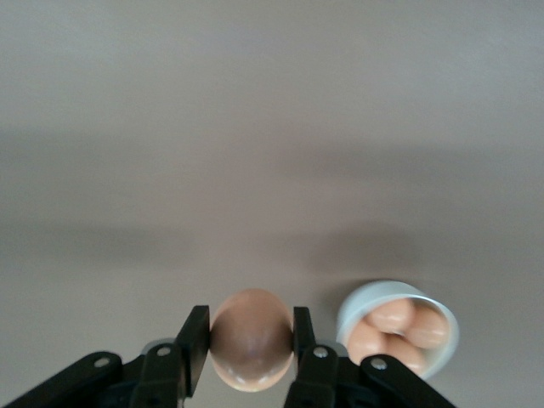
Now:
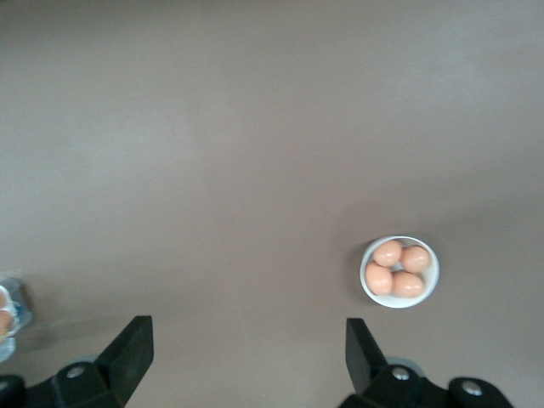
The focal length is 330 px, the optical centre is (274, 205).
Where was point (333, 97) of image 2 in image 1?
[400, 30]
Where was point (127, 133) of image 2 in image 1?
out of view
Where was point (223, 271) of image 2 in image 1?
[123, 268]
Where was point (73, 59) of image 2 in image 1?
out of view
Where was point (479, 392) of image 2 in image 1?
on the gripper
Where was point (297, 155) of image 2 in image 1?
[302, 116]
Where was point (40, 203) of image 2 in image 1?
out of view
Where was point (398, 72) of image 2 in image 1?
[523, 23]
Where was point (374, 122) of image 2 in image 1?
[447, 101]
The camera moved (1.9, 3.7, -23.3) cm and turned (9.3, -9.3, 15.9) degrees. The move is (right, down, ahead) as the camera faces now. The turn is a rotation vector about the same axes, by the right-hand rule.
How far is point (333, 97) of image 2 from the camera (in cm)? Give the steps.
In image 1: (400, 30)
Lens distortion: small
Without the rotation = (400, 30) rotated by (-9.3, 9.3, -15.9) degrees = (406, 51)
Parallax in x = 406 - 333 = 73 px
Pixels from centre = 406 - 274 = 132 px
Depth = (focal length · move right - pixels from centre · move ahead) / parallax = (330 · 1.9 - 132 · (-23.3)) / 73 = (627 - (-3075.6)) / 73 = 3702.6 / 73 = 50.7 cm
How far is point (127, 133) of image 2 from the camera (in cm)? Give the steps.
In image 1: out of view, so can't triangulate
Depth by eye ≈ 53.8 cm
